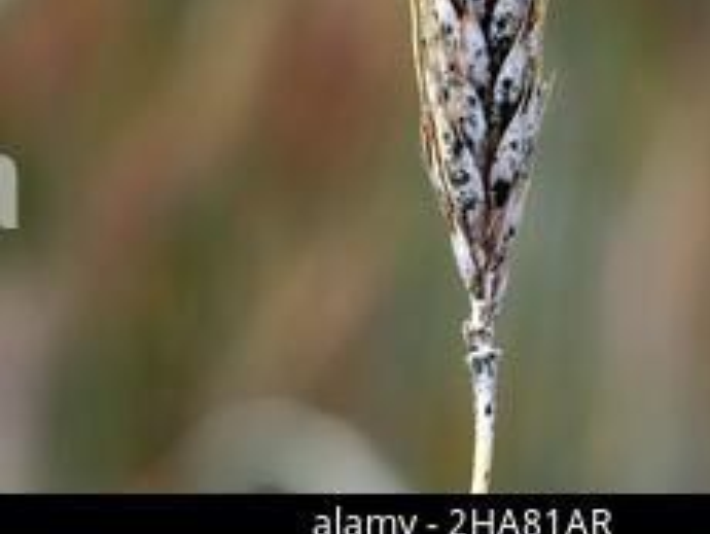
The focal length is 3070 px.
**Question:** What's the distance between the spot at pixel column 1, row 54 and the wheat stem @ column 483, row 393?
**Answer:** ~11.1 cm

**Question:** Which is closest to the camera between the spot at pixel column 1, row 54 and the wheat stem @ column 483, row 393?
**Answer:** The wheat stem @ column 483, row 393 is nearer.

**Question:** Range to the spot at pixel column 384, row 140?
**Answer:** Approximately 39.1 cm.

